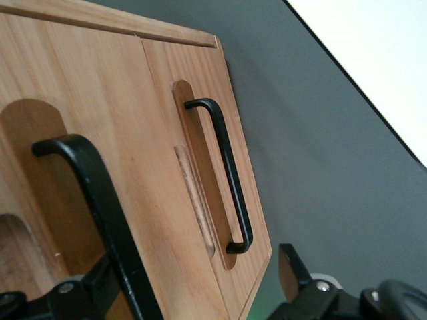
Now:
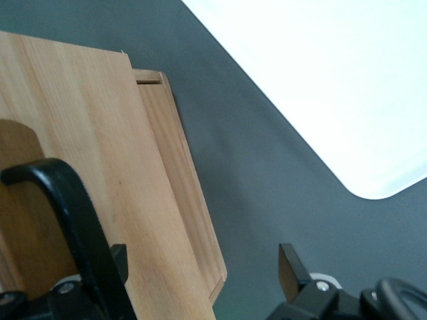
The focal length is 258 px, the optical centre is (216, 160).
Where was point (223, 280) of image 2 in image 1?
[269, 257]
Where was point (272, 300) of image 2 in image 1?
hidden
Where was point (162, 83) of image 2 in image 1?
[217, 48]
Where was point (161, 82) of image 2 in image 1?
[215, 46]
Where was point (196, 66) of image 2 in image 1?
[255, 29]
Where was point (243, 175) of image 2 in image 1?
[300, 148]
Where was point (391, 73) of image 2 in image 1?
out of view
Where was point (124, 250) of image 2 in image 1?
on the gripper
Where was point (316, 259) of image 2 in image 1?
[374, 238]
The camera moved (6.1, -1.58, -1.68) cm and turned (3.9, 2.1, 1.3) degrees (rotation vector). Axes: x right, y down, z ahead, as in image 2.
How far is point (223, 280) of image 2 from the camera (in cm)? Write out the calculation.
Match in image 1: (269, 257)
Lens distortion: small
Without the rotation = (269, 257) rotated by (-3.9, -2.1, -1.3) degrees = (263, 276)
Shift in x = 263 − 223 = 40 px
Pixels from centre = 263 − 216 = 47 px
Depth = (focal length × move right − pixels from centre × move ahead) / shift = (258 × 6.1 − 47 × (-1.68)) / 40 = (1573.8 − (-78.96)) / 40 = 1652.76 / 40 = 41.3 cm
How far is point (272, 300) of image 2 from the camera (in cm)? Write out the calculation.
Match in image 1: hidden, so can't triangulate
Estimated depth ≈ 40.4 cm
